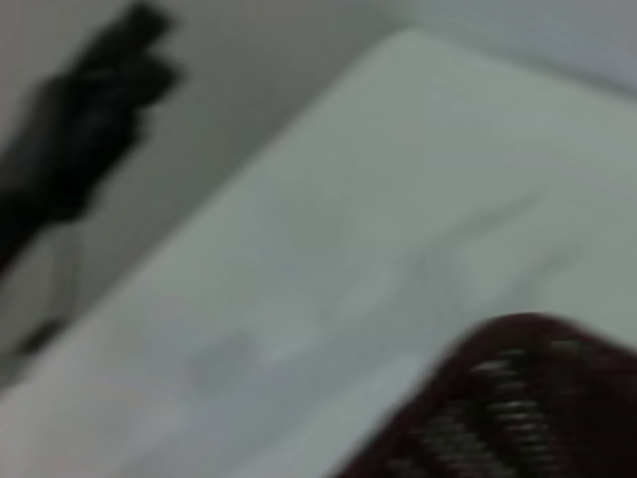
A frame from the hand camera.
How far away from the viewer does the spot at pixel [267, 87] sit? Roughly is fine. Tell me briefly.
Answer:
Around 86 centimetres.
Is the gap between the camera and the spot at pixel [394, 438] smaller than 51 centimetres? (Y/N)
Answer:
Y.
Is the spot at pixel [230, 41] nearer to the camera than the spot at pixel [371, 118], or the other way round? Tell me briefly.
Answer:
The spot at pixel [371, 118] is nearer the lens.
